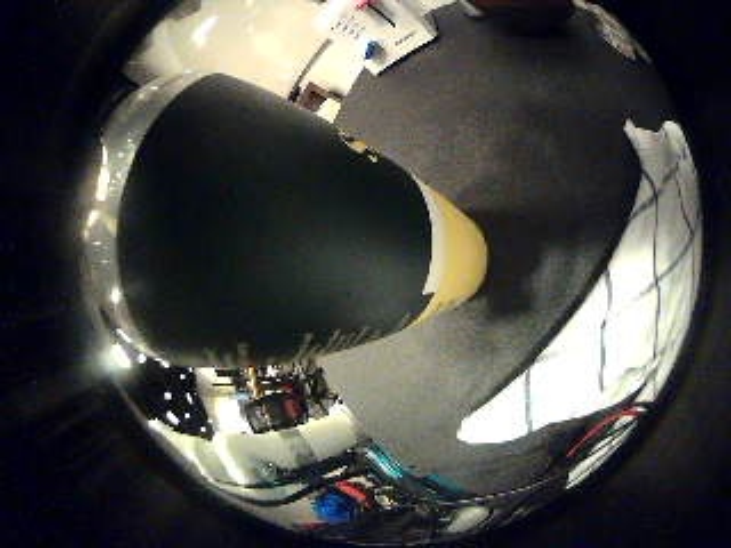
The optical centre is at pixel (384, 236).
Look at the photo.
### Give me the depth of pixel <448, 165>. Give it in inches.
That's 6.1 in.

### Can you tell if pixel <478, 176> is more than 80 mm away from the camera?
Yep.

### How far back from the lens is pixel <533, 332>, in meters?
Roughly 0.082 m from the viewpoint.

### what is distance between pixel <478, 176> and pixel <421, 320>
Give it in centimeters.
It's about 12.5 cm.

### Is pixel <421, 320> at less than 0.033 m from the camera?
Nope.

